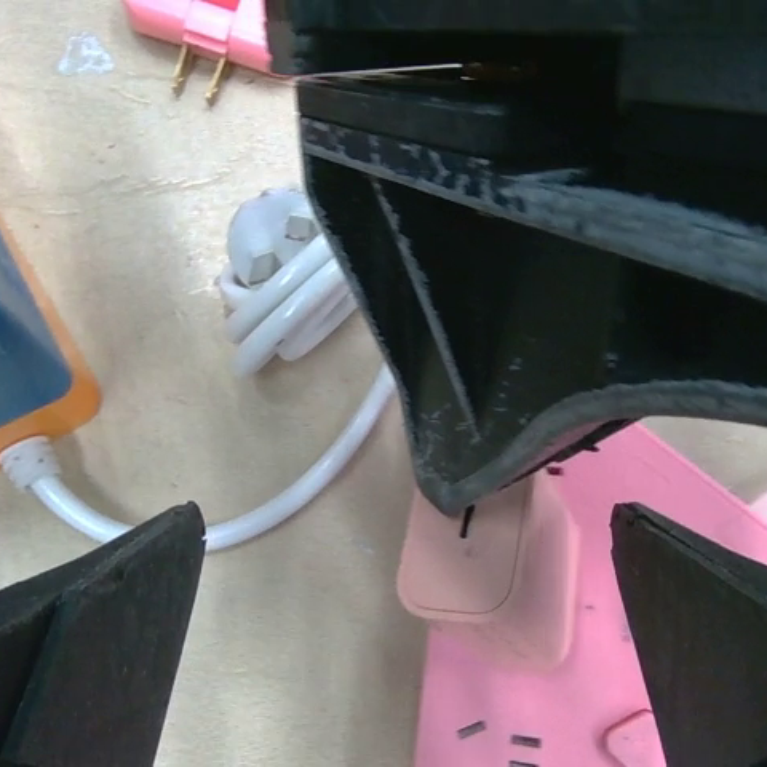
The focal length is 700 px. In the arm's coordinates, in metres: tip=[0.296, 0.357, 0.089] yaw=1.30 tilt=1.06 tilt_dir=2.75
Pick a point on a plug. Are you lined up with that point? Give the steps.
Plug: at (486, 560)
Spot straight below the gripper: (362, 530)
Error right in the image ≈ 0.015 m
Error up in the image ≈ -0.009 m
Image right, in the arm's axes = (cos(yaw), sin(yaw)) = (cos(1.30), sin(1.30)) = (0.267, 0.964)
Image up, in the arm's axes = (-sin(yaw), cos(yaw)) = (-0.964, 0.267)
Move = error right · image right + error up · image up = 0.015 · (0.267, 0.964) + (-0.009) · (-0.964, 0.267) = (0.013, 0.012) m
New position = tip + move = (0.296, 0.357) + (0.013, 0.012) = (0.309, 0.369) m
Length of the move = √(0.013² + 0.012²) = 0.018 m
Lined up (within 0.02 m)? 0.018 < 0.02, so yes
